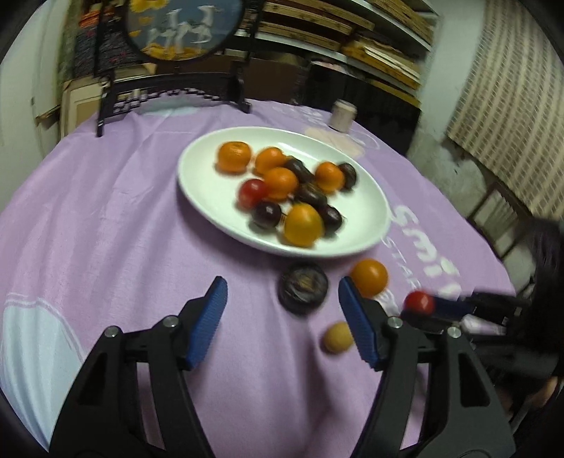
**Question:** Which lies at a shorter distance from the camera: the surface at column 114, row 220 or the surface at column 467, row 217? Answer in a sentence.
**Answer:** When the surface at column 114, row 220 and the surface at column 467, row 217 are compared by distance to the camera, the closer is the surface at column 114, row 220.

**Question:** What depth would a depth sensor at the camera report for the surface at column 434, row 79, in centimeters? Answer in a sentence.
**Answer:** Along the camera's viewing axis, the surface at column 434, row 79 is 112.0cm out.

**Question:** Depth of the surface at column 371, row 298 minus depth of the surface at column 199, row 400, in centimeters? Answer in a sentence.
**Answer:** From the camera, the surface at column 371, row 298 is more distant than the surface at column 199, row 400 by 7.6cm.

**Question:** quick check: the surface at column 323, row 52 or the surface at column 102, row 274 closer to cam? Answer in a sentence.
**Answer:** Measured from the camera, the closer of the surface at column 323, row 52 and the surface at column 102, row 274 is the surface at column 102, row 274.

